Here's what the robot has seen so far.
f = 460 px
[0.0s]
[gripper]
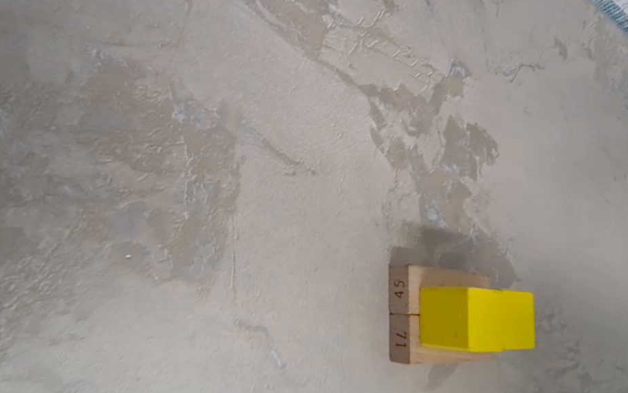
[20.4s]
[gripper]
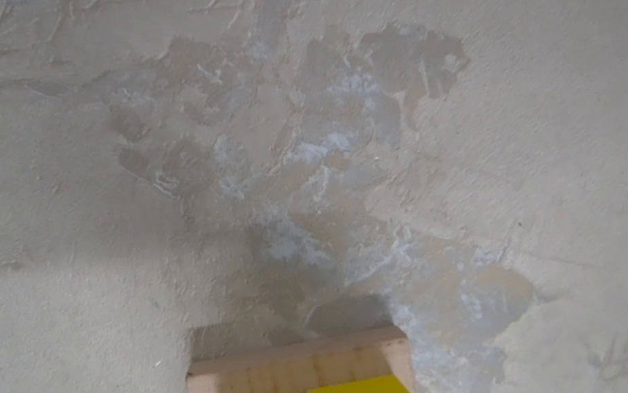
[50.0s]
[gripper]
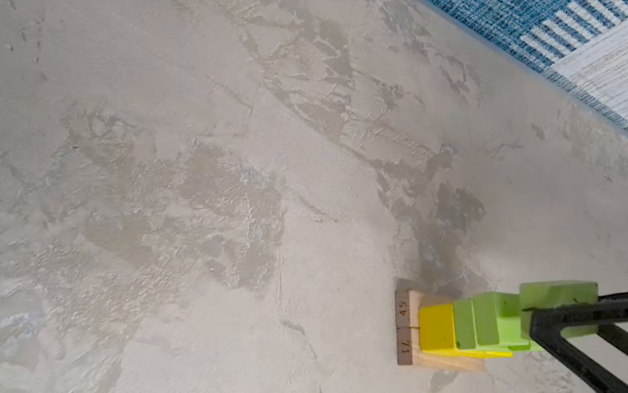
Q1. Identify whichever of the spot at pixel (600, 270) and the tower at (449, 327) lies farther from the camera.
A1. spot at pixel (600, 270)

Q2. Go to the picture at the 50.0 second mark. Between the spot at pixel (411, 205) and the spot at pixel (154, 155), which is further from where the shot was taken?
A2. spot at pixel (411, 205)

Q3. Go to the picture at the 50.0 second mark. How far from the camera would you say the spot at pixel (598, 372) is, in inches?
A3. 9.0

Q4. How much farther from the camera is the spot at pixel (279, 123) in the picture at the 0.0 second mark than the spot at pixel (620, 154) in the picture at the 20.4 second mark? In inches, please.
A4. 2.1

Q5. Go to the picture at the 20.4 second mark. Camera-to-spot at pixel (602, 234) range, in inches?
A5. 7.0

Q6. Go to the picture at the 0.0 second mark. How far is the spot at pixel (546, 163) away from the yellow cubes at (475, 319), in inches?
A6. 8.2

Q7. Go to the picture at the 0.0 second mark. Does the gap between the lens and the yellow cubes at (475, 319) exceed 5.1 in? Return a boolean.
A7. True

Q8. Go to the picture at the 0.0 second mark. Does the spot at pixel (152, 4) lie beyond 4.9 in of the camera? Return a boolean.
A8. True

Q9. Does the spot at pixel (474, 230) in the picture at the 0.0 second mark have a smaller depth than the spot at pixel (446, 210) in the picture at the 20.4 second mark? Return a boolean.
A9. False

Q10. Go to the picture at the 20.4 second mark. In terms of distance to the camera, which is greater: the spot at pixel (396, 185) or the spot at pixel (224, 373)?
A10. spot at pixel (396, 185)

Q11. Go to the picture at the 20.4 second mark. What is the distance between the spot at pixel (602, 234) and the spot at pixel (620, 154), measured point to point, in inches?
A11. 1.1

